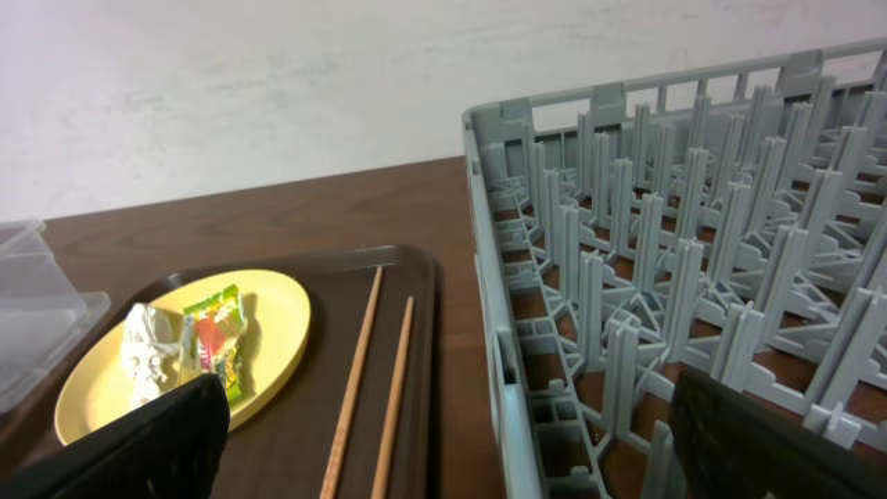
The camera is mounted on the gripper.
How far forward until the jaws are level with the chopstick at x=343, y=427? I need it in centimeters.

13.5 cm.

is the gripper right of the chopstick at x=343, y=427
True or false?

True.

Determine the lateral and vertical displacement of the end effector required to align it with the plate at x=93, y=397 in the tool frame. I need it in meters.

Left 0.259 m / down 0.168 m.

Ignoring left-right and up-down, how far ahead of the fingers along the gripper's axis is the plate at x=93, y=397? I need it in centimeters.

18.1 cm.

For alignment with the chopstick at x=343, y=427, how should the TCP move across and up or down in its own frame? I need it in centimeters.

Left 6.1 cm / down 14.7 cm.

